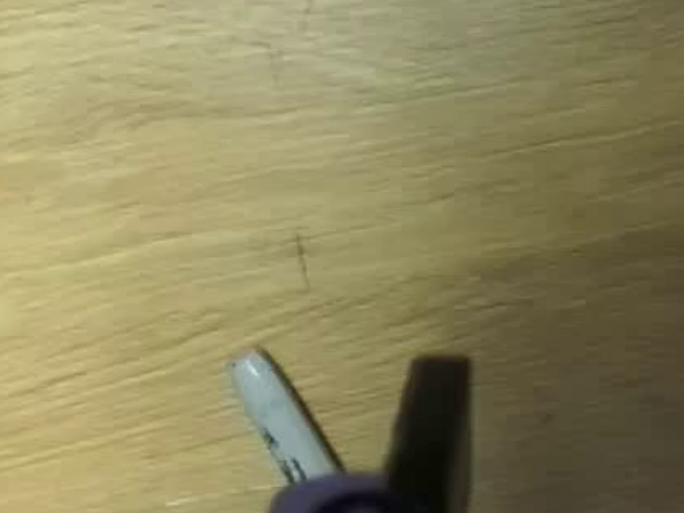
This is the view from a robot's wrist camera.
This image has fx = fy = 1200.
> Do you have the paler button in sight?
no
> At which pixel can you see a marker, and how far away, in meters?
(282,415), 0.407 meters
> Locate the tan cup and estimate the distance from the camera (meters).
tan cup not visible
